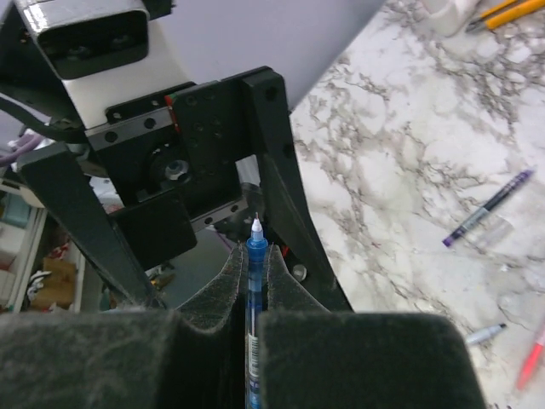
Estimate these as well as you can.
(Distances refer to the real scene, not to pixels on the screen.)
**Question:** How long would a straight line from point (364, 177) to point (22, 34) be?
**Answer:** 17.1 in

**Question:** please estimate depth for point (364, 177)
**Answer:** 20.1 in

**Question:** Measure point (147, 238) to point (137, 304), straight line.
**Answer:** 2.0 in

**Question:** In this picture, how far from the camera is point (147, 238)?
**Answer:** 7.7 in

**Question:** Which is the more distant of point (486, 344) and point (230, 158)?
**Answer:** point (486, 344)

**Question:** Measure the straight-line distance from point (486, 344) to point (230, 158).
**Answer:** 12.5 in

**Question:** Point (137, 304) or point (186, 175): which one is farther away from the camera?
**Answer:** point (186, 175)

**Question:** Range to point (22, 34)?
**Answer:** 6.8 in

